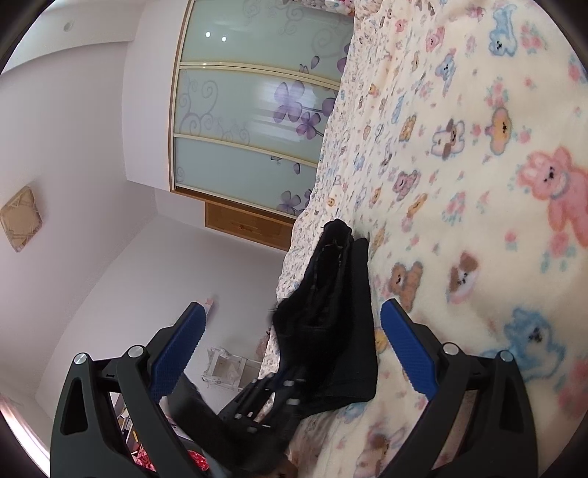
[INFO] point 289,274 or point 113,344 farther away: Point 113,344.
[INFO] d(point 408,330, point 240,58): 2.5m.
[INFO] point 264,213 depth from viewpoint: 2.8m.
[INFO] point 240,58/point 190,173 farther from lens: Point 190,173.
